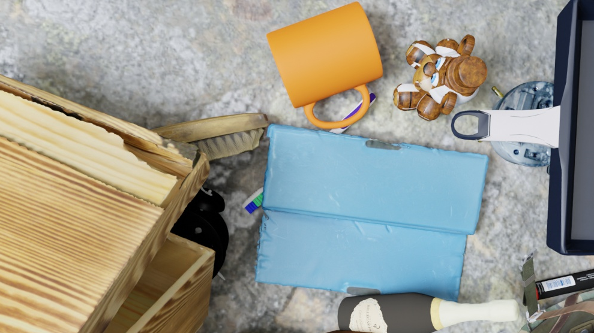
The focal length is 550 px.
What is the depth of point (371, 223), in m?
0.570
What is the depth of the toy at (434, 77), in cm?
54.9
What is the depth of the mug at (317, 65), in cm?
55.9
